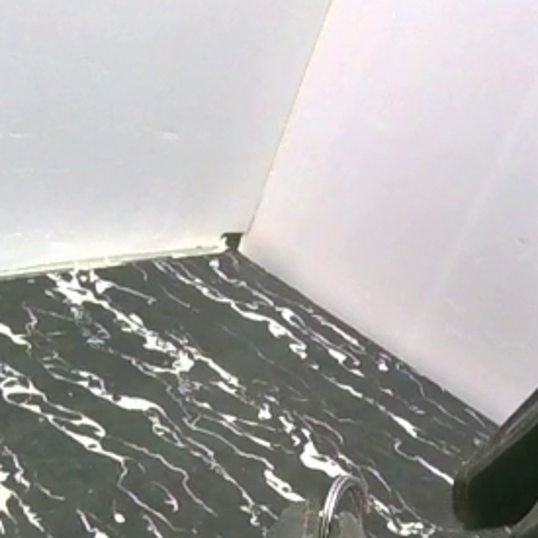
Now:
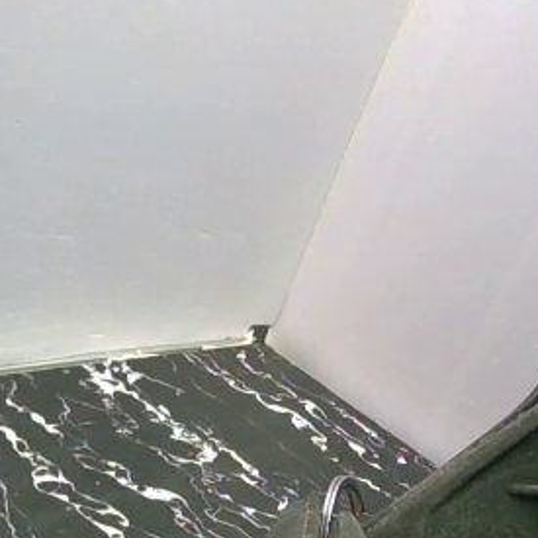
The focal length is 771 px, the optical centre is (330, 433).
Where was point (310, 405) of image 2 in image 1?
[287, 313]
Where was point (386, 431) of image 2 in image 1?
[366, 338]
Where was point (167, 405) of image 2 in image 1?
[139, 314]
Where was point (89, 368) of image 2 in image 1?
[54, 277]
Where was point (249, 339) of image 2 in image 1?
[221, 247]
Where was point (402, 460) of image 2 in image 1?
[383, 367]
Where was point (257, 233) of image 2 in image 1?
[225, 132]
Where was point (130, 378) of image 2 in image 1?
[98, 287]
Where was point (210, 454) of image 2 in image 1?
[186, 363]
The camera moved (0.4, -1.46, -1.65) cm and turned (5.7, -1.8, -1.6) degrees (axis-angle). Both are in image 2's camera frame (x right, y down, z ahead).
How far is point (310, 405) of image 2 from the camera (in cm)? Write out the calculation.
Same point in image 1: (287, 313)
Lens distortion: small
Without the rotation = (287, 313) rotated by (-5.7, 1.8, 1.6) degrees = (314, 390)
Shift in y = 390 - 405 = -15 px
Pixels from centre = 390 - 433 = -43 px
Depth = (focal length * move down - pixels from centre * move ahead) / shift = (771 * (-1.46) - (-43) * (-1.65)) / (-15) = (-1125.66 - 70.95) / (-15) = -1196.61 / (-15) = 79.8 cm
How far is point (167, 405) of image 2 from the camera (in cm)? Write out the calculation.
Same point in image 1: (139, 314)
Lens distortion: small
Without the rotation = (139, 314) rotated by (-5.7, 1.8, 1.6) degrees = (169, 387)
Shift in y = 387 - 405 = -18 px
Pixels from centre = 387 - 433 = -46 px
Depth = (focal length * move down - pixels from centre * move ahead) / shift = (771 * (-1.46) - (-46) * (-1.65)) / (-18) = (-1125.66 - 75.9) / (-18) = -1201.56 / (-18) = 66.8 cm
